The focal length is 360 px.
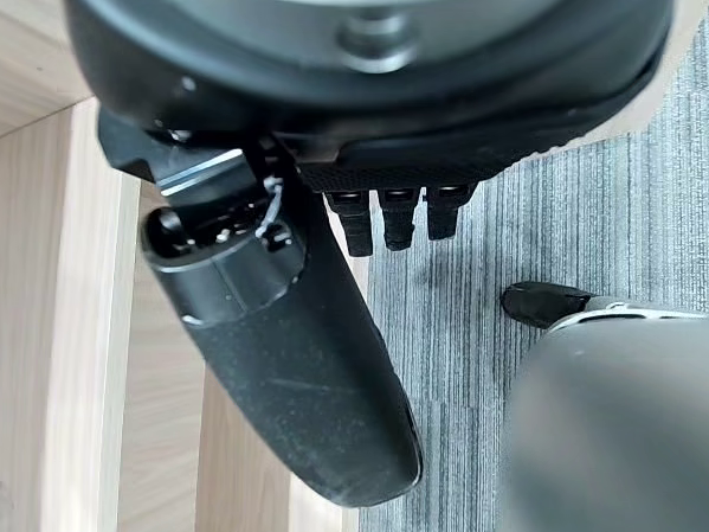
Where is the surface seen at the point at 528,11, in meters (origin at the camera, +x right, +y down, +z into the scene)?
(0.019, -0.028, 0.040)

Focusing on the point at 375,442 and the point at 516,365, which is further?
the point at 516,365

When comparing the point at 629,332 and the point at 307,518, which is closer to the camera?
the point at 629,332

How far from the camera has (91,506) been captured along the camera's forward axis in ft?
0.90

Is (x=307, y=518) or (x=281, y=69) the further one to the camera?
(x=307, y=518)

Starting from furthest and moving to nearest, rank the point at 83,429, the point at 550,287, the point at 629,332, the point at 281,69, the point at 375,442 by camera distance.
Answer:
the point at 550,287 → the point at 83,429 → the point at 629,332 → the point at 375,442 → the point at 281,69

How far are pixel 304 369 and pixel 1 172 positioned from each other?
494mm

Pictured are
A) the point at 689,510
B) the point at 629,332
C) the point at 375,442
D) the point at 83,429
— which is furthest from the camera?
the point at 83,429

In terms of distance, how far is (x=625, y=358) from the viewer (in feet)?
0.40

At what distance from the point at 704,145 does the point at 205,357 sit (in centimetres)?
69.3

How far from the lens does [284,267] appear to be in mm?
61

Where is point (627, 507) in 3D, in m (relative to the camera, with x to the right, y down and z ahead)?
(0.068, 0.060, 0.087)

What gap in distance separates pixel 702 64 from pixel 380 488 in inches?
28.44

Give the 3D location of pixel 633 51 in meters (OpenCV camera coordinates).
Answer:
(0.036, -0.027, 0.046)

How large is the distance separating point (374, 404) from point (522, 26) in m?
0.07

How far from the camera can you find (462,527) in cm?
56.2

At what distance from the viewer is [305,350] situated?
68 millimetres

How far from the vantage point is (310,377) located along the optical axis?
0.07m

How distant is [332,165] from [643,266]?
1.980 ft

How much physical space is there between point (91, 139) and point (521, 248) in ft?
1.84

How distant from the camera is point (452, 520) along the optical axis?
1.866ft

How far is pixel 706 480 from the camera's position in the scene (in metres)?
0.10

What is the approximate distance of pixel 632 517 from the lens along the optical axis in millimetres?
115
